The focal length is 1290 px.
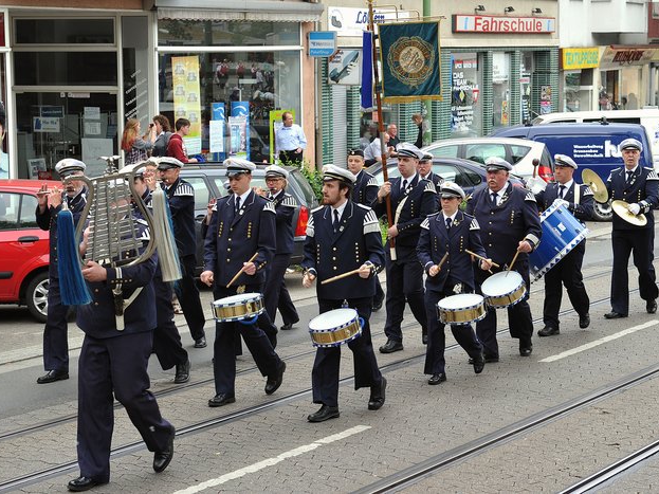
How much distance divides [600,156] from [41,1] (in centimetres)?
1113

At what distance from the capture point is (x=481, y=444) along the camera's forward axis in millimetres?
8987

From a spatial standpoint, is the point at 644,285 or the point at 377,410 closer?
the point at 377,410

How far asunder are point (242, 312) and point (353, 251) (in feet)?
3.22

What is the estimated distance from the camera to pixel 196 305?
12.5 m

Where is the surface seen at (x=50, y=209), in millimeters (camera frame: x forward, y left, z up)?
(11464, 2475, 328)

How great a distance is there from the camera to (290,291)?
1691cm

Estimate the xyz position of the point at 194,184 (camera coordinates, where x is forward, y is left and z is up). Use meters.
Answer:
(16.51, 1.73, 0.80)

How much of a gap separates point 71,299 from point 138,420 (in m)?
1.01

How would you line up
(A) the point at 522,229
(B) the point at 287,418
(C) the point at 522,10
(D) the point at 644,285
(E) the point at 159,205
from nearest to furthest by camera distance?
(E) the point at 159,205 < (B) the point at 287,418 < (A) the point at 522,229 < (D) the point at 644,285 < (C) the point at 522,10

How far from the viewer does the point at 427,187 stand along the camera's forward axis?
1264cm

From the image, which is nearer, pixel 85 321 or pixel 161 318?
pixel 85 321

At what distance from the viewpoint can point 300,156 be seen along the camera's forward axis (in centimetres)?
2597

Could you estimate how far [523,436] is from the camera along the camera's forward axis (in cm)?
924

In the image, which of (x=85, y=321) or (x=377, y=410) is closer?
(x=85, y=321)

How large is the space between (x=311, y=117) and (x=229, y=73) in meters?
2.83

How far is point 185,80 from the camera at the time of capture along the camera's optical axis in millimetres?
24854

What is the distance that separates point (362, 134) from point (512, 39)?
8.66 m

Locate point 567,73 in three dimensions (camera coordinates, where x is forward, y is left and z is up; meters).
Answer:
(41.48, -7.63, 5.56)

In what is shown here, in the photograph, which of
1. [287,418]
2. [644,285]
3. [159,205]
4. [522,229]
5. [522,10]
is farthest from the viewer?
[522,10]

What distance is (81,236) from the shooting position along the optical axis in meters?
8.03

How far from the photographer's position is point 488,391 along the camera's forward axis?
1070cm

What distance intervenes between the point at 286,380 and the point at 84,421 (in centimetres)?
339
